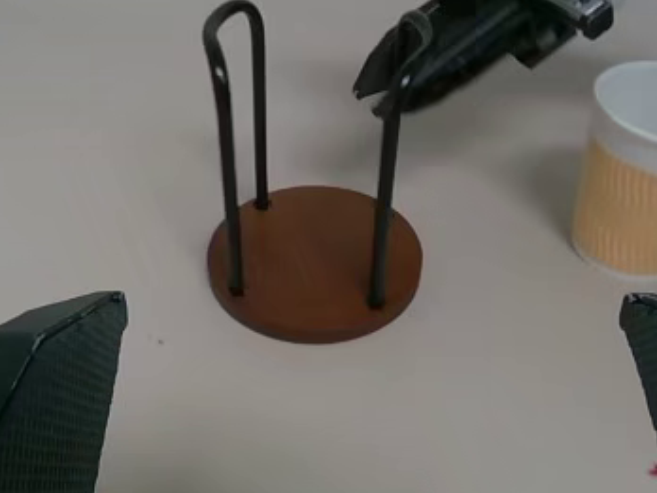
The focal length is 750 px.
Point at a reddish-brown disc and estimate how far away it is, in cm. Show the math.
Position in the image: (308, 242)
Edges: (208, 265), (420, 265)
Span in pixels = 420 - 208 = 212 px
Physical span: about 10.1 cm
Distance from the camera = focal length * physical span / span in pixels = 750 * 10.1 / 212 = 35.7 cm
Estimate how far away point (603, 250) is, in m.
0.345
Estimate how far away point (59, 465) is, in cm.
7.9
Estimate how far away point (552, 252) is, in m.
0.367
